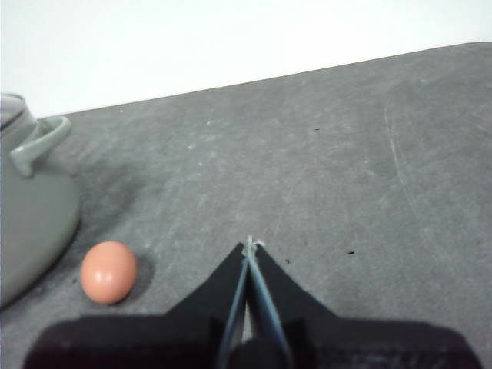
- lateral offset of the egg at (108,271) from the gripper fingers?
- 11.2 centimeters to the left.
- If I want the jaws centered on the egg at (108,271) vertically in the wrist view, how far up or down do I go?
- 9.0 centimeters down.
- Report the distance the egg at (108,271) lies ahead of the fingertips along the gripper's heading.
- About 11.4 centimeters.
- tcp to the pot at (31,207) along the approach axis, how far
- About 15.5 centimeters.
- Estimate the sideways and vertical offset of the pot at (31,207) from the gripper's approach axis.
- 18.8 centimeters to the left, 5.5 centimeters down.
